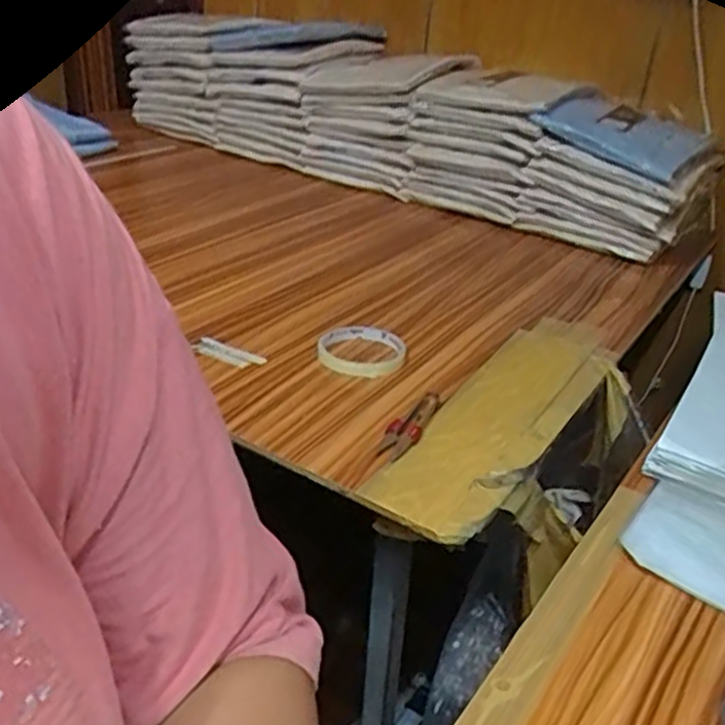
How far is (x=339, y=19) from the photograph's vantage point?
140.0cm

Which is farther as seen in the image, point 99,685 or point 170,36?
point 170,36

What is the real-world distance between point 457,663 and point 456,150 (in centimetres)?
76.2

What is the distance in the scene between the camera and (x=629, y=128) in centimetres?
103.9

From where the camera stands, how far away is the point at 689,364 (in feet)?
3.501

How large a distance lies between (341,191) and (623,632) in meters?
0.982

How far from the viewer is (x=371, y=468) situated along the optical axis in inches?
23.28

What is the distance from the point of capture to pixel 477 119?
3.666 ft

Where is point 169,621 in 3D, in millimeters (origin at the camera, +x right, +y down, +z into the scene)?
(-72, 97, 278)

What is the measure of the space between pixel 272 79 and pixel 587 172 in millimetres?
594

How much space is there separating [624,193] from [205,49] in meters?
0.824

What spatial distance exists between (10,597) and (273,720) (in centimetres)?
11.6

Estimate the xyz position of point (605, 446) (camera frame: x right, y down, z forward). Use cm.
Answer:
(25.7, 8.9, 78.7)

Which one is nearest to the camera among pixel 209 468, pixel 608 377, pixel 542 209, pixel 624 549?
pixel 209 468

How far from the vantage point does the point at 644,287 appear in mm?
1028

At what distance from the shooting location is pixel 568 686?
42.0 centimetres

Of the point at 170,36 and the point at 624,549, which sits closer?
the point at 624,549

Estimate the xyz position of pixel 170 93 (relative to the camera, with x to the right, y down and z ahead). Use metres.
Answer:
(-0.366, -0.513, 1.433)

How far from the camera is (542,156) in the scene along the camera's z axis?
1.061 metres

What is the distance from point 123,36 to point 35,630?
1475 mm

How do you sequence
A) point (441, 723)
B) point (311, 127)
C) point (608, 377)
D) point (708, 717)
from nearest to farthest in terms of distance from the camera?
1. point (708, 717)
2. point (441, 723)
3. point (608, 377)
4. point (311, 127)

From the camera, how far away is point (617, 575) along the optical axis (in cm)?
50.4

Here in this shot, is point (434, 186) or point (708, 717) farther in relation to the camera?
point (434, 186)
